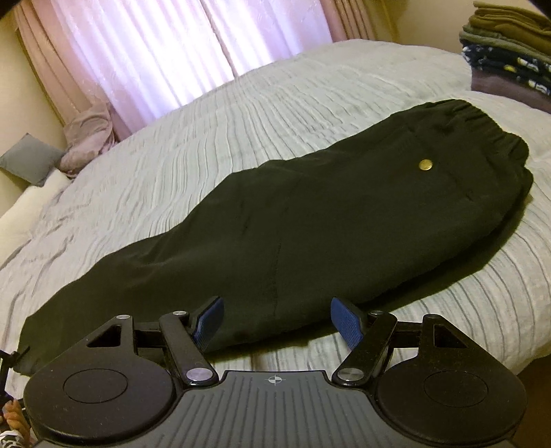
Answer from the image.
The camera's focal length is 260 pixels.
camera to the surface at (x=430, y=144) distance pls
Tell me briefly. The estimated depth of the surface at (x=430, y=144) from the camera is 9.1 inches.
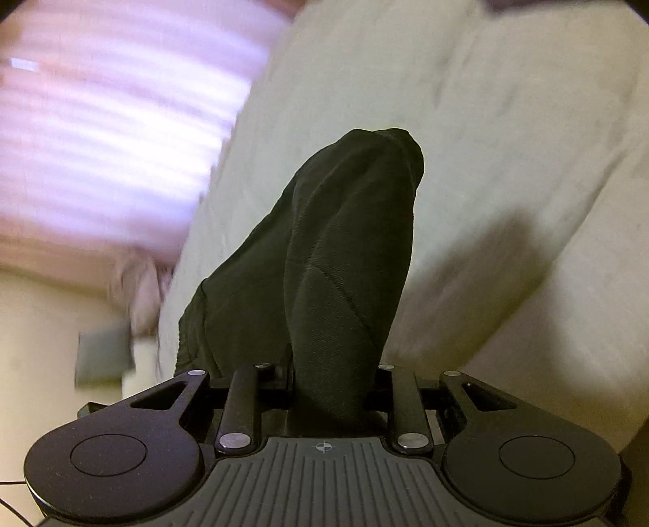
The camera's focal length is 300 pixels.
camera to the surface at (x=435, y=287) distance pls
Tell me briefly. The estimated depth of the surface at (x=435, y=287) from the camera is 13.2 inches.
